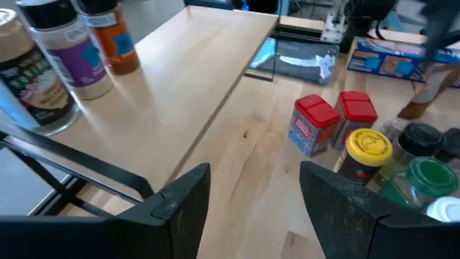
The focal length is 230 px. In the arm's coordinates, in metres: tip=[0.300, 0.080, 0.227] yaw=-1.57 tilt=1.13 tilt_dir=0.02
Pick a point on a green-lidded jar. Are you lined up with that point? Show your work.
Green-lidded jar: pixel (427, 183)
Going straight down, the gripper lands at: (249, 240)
Offset right in the image: about 0.190 m
Offset up in the image: about 0.069 m
Image right, in the arm's axes = (cos(yaw), sin(yaw)) = (cos(-1.57), sin(-1.57)) = (0.001, -1.000)
Image up, in the arm's axes = (-sin(yaw), cos(yaw)) = (1.000, 0.001)
Move = offset right * image right + offset up * image up = 0.190 * (0.001, -1.000) + 0.069 * (1.000, 0.001) = (0.069, -0.190) m
New position = tip + move = (0.300, 0.080) + (0.069, -0.190) = (0.369, -0.110) m
Length of the move = sqrt(0.069^2 + (-0.190)^2) = 0.202 m
Lined up (within 0.02 m)? 0.202 >= 0.02, so no
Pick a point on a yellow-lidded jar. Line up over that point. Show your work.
Yellow-lidded jar: pixel (366, 154)
Going straight down, the gripper lands at: (249, 240)
Offset right in the image: about 0.141 m
Offset up in the image: about 0.107 m
Image right, in the arm's axes = (cos(yaw), sin(yaw)) = (cos(-1.57), sin(-1.57)) = (0.001, -1.000)
Image up, in the arm's axes = (-sin(yaw), cos(yaw)) = (1.000, 0.001)
Move = offset right * image right + offset up * image up = 0.141 * (0.001, -1.000) + 0.107 * (1.000, 0.001) = (0.107, -0.141) m
New position = tip + move = (0.300, 0.080) + (0.107, -0.141) = (0.407, -0.061) m
Length of the move = sqrt(0.107^2 + (-0.141)^2) = 0.177 m
Lined up already (within 0.02 m)? 0.177 >= 0.02, so no
